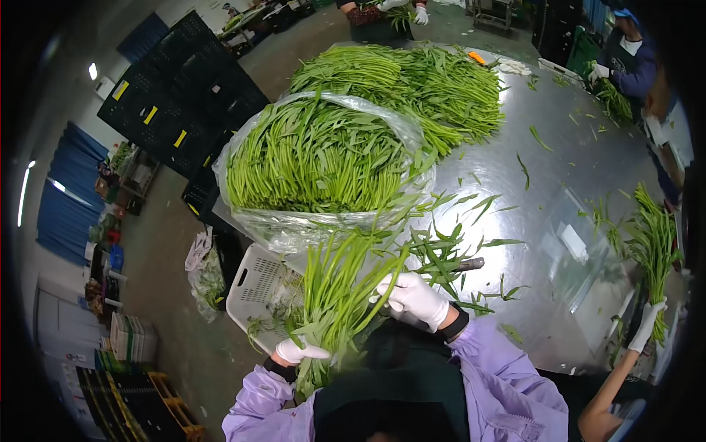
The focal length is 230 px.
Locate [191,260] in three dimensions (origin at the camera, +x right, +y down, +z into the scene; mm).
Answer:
(-1392, 362, 1523)

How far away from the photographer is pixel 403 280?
33.9 centimetres

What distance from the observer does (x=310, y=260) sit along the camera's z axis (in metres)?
0.408

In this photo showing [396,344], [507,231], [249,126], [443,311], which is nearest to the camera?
[443,311]

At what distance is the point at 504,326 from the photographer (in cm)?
44.4

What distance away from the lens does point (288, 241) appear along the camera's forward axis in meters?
0.688

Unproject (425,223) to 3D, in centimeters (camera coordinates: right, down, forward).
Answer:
(19.4, 1.5, 61.4)

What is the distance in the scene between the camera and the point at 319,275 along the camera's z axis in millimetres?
382

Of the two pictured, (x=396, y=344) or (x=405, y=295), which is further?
(x=396, y=344)

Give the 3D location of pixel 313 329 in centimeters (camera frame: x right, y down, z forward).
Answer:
(-6.9, 17.9, 32.8)

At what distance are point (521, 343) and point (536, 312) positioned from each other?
9.0 cm

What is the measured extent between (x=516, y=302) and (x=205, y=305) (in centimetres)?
187.3

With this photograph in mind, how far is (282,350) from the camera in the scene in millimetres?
353

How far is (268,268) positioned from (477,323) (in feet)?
3.674

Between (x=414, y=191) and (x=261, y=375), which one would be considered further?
(x=414, y=191)

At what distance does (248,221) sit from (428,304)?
62.8 centimetres

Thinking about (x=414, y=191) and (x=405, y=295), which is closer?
(x=405, y=295)

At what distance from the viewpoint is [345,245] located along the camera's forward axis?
1.231 feet

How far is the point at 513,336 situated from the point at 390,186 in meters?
0.558

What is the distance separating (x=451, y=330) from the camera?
315mm

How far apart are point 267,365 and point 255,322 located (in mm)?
732

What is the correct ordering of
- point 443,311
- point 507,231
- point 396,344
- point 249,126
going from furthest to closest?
point 249,126
point 507,231
point 396,344
point 443,311

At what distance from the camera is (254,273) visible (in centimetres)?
111.6
